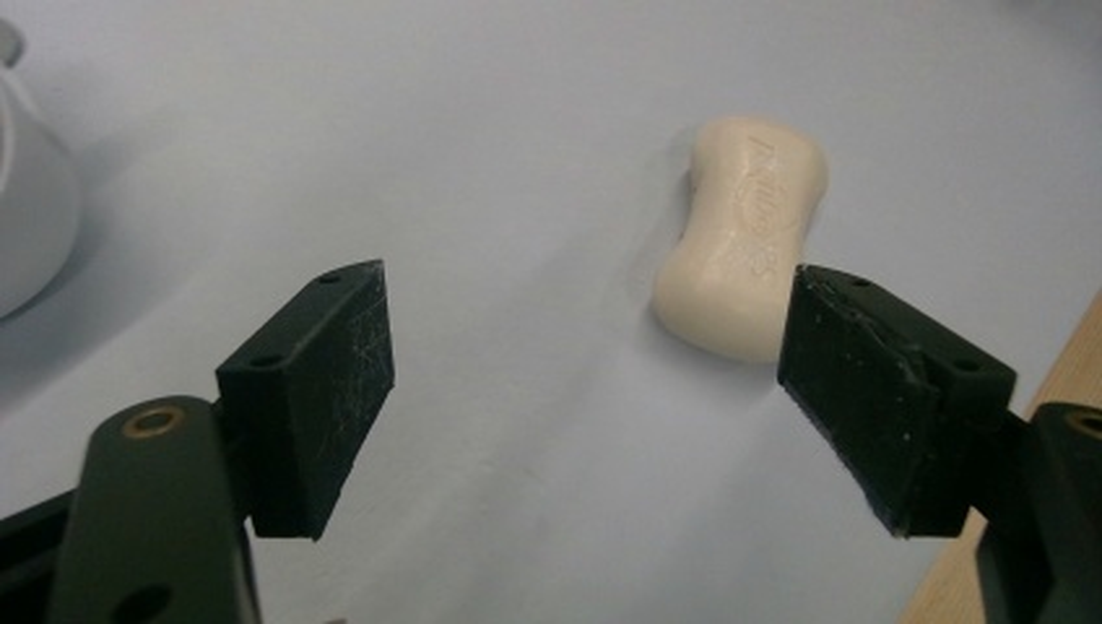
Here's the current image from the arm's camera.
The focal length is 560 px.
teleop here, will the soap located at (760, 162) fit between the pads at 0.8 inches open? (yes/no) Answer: no
